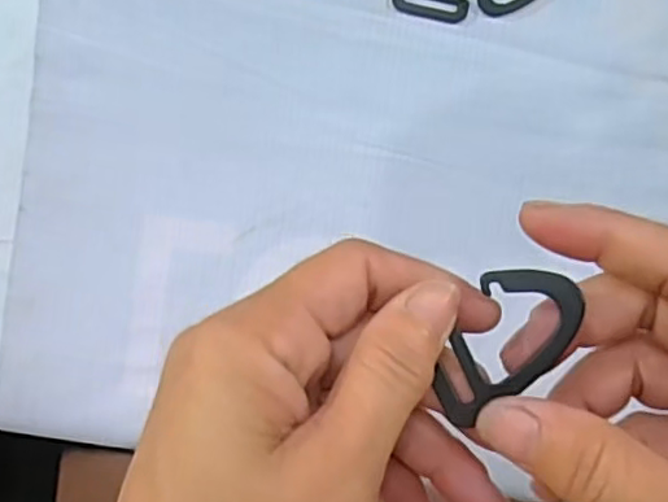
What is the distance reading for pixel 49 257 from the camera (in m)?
0.40

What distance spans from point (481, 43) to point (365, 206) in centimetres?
9.8

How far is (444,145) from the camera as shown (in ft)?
1.25

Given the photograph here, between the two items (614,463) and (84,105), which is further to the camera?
(84,105)

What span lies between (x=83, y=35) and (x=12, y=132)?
0.06 meters

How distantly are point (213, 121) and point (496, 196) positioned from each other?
0.15 metres

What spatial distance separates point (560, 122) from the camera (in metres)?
0.37

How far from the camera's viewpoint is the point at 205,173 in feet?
1.27

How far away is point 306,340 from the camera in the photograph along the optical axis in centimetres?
18.3

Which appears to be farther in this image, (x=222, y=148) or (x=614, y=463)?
(x=222, y=148)

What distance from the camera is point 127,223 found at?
1.288 feet

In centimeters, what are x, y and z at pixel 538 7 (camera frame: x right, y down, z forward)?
(9.9, -11.8, 36.5)

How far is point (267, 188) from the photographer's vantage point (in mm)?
389

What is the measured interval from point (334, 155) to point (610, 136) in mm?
135

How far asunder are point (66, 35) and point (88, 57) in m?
0.01

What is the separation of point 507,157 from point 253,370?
9.41 inches

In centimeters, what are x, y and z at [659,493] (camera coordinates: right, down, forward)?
(7.0, 5.2, 16.8)

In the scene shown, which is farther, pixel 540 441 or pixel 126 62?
pixel 126 62

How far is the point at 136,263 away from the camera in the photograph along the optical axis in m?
0.39

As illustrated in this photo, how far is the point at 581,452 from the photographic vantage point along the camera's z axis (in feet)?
0.58

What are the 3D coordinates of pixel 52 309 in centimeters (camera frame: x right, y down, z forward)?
(-14.4, 3.0, 40.1)
